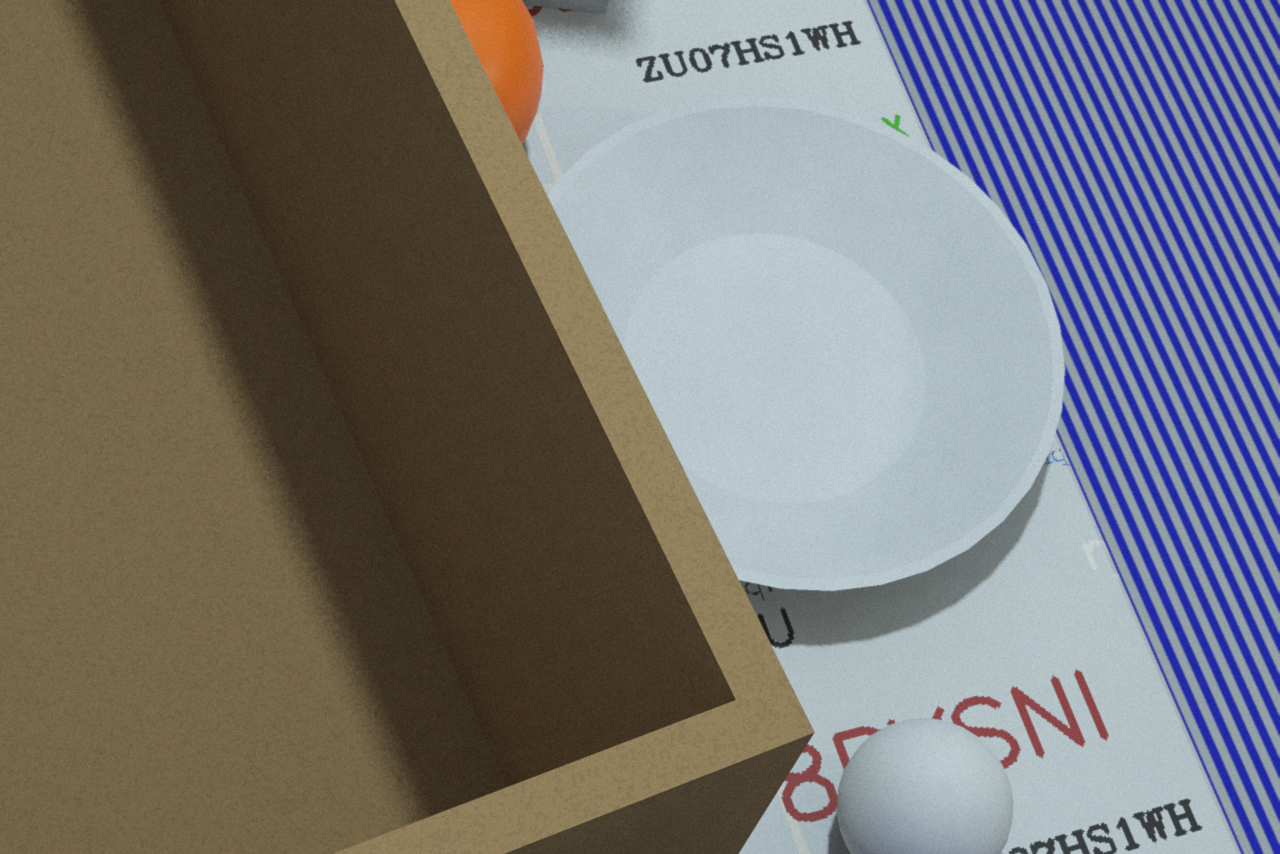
Question: Estimate the distance from the camera to pixel <690, 187>. Use cm. Round it. Return JSON.
Answer: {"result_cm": 64}

Question: What's the distance to the ball near <924, 792> from the camera position? Use cm. Round it. Return JSON.
Answer: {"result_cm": 54}

Question: How far is pixel <686, 766> from me, looking through this camera? Use cm. Round it. Return JSON.
Answer: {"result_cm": 40}

Question: what depth is pixel <62, 552> at
Use cm. Round it. Return JSON.
Answer: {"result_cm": 58}

Question: What's the range from the camera to pixel <1178, 77>? Use cm. Round it. Return JSON.
Answer: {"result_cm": 192}

Question: How far apart, point to point, are pixel <690, 187> and the ball near <924, 792>? Use cm. Round it. Return JSON.
Answer: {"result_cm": 18}

